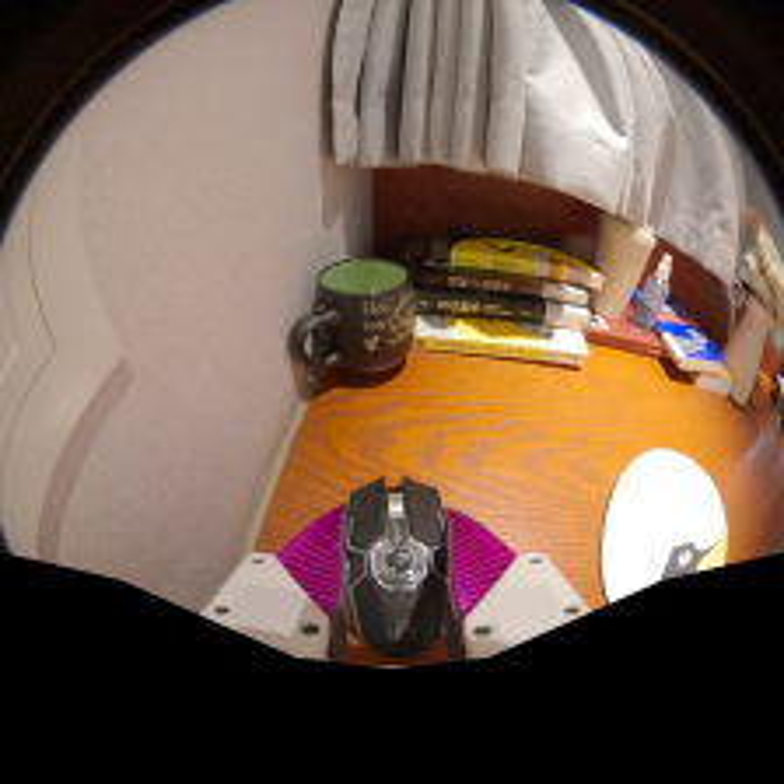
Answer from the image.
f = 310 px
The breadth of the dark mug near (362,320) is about 82 millimeters.
